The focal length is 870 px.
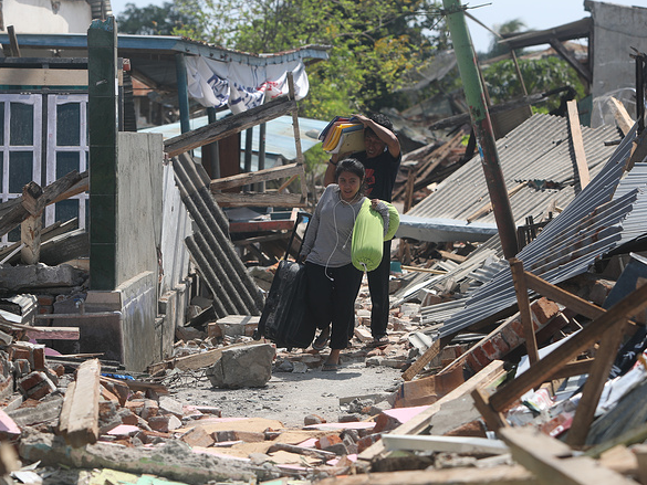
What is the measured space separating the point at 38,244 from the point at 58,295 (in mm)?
494

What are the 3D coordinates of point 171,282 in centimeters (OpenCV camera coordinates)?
(-168, 44, 964)

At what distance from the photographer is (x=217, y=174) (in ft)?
50.5

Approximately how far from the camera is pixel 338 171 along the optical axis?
7.70 meters

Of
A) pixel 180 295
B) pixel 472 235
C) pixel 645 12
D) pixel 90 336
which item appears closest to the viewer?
pixel 90 336

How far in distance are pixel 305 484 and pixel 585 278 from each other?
261 cm

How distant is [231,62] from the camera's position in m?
15.4

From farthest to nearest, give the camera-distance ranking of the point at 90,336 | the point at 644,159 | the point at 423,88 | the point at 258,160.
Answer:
the point at 423,88
the point at 258,160
the point at 644,159
the point at 90,336

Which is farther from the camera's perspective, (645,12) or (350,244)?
(645,12)

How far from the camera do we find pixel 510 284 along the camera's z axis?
6.45 meters

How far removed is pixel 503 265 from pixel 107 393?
13.7 feet

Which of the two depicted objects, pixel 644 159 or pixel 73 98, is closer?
pixel 644 159

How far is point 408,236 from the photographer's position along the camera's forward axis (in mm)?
14055

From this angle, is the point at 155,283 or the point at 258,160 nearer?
the point at 155,283

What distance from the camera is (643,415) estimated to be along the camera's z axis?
3383 millimetres

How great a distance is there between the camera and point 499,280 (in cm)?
691

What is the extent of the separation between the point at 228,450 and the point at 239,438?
31cm

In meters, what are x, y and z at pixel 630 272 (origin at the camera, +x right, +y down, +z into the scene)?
(1.68, 0.16, 4.82)

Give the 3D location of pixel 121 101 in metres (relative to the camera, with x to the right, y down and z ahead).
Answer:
(-2.22, -1.56, 9.57)

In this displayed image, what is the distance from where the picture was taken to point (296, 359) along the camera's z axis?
8161mm

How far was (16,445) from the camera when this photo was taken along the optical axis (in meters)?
4.28

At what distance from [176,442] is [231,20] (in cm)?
2304

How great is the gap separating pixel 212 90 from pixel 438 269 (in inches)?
197
